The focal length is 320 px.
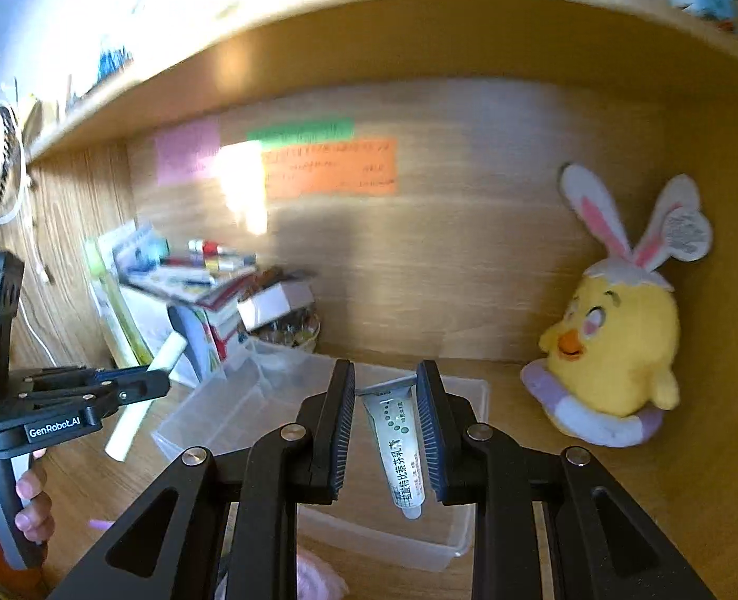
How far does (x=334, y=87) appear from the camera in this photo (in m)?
0.30

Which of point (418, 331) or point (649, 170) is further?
point (418, 331)

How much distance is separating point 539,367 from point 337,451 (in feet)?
0.89

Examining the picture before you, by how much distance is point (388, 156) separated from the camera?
1.083ft

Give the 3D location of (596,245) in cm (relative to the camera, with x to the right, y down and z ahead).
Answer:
(25.9, -6.1, 30.2)

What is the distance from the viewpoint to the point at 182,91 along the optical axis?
0.23m

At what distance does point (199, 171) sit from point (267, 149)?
0.12m

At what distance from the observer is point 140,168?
1.378 ft

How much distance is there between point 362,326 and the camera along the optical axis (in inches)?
17.21

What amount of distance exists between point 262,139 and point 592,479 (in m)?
0.43

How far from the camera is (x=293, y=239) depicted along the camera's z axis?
0.41 meters

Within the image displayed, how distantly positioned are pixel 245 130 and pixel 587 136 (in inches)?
15.93

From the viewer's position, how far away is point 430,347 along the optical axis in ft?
1.39

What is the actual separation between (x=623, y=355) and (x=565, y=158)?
0.21 metres

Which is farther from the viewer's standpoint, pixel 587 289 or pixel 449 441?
pixel 587 289

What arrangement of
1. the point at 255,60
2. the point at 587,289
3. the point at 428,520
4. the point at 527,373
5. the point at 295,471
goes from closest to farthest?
1. the point at 295,471
2. the point at 255,60
3. the point at 428,520
4. the point at 587,289
5. the point at 527,373

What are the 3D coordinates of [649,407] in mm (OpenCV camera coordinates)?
(253, 100, 200)

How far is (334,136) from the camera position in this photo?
33.4 cm

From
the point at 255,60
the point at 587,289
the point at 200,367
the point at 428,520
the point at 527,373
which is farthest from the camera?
the point at 200,367

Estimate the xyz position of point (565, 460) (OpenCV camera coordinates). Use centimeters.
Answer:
(4.8, 4.0, 6.3)

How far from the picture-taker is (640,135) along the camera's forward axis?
22.7 centimetres

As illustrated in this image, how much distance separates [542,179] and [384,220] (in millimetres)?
185

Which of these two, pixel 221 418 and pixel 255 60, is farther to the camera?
pixel 221 418
